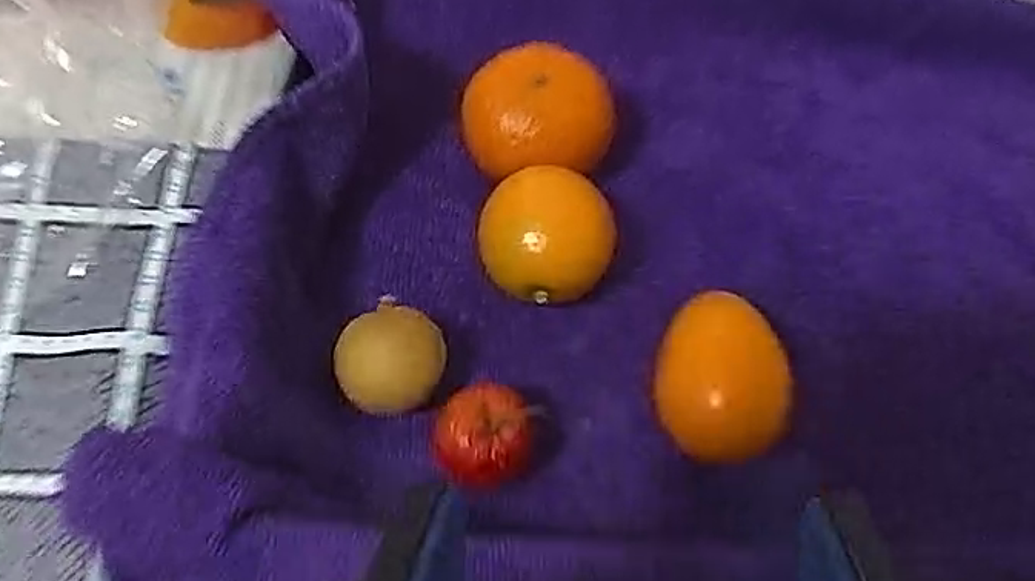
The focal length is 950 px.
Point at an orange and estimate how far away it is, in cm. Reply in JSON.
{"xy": [532, 109], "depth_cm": 24.4}
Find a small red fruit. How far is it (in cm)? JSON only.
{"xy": [489, 428], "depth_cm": 20.3}
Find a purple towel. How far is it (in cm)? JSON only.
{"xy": [865, 151], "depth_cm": 29.7}
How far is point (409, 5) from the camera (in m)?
0.279
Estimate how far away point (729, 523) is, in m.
0.219
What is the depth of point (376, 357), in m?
0.205
